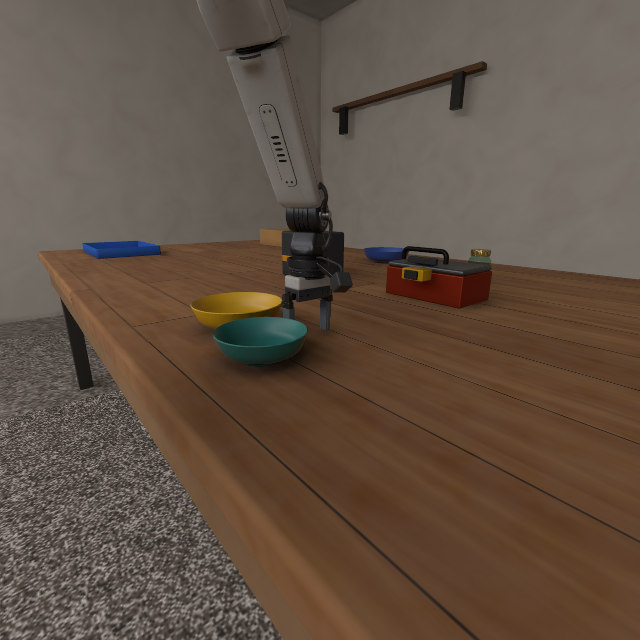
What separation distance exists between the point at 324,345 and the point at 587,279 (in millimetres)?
1084

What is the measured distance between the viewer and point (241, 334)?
586 millimetres

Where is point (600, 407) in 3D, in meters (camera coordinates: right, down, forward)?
(0.321, 0.100, 0.413)

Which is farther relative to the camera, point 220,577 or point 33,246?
point 33,246

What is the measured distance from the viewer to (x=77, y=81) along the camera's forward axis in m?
3.30

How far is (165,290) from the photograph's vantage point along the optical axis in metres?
1.00

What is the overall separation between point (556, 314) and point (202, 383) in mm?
748

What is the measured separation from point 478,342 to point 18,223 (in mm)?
4097

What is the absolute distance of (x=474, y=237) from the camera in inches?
145.59

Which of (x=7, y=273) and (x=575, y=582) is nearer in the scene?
(x=575, y=582)

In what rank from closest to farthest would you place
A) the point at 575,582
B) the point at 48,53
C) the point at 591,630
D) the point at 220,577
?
the point at 591,630 < the point at 575,582 < the point at 220,577 < the point at 48,53

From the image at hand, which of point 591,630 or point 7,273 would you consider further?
point 7,273

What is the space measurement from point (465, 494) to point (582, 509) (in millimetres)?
84

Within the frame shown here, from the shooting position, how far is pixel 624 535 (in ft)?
0.82

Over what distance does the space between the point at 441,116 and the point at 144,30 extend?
3074mm

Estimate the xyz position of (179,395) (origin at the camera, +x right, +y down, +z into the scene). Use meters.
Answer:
(-0.170, 0.091, 0.435)

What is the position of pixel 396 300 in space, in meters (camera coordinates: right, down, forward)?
(0.192, -0.049, 0.905)

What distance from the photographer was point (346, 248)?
216.6cm

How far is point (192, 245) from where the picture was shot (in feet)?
7.56

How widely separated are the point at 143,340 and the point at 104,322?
16.2cm

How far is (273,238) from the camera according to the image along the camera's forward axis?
2250 mm

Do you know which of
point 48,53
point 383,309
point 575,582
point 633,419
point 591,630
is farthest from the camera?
point 48,53

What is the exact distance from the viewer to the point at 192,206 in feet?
13.81
